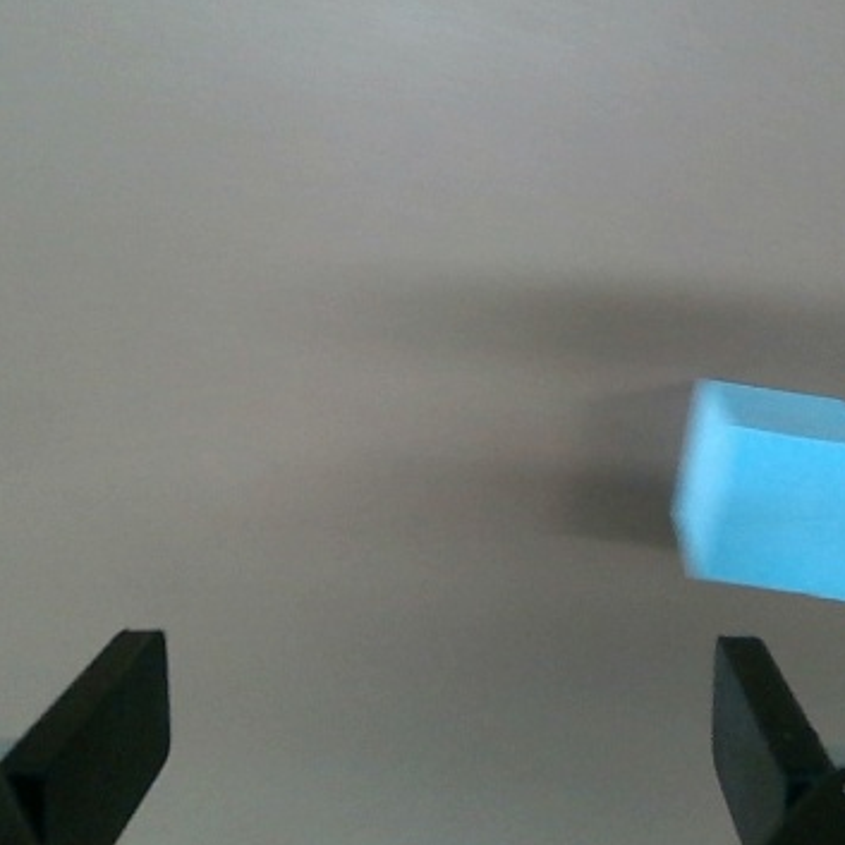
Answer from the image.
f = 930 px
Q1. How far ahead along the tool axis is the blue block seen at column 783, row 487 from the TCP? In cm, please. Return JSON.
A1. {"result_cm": 14.4}

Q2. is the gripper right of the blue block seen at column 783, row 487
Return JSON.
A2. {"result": false}

